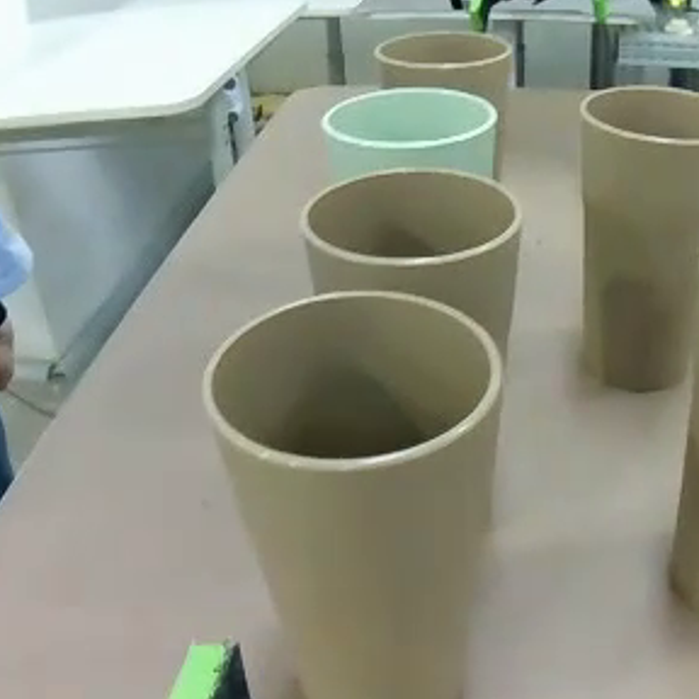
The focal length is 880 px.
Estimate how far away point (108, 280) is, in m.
2.454
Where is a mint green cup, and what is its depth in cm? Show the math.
Pixel: (413, 120)
Opposite edges: (326, 136), (496, 130)
Size in the image = sqrt((496 - 326)^2 + (136 - 130)^2) = 170 px
Actual size ≈ 8.3 cm
Distance from the camera = focal length * actual size / size in the image = 880 * 8.3 / 170 = 43.0 cm
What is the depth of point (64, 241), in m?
2.207
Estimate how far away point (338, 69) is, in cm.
292.9
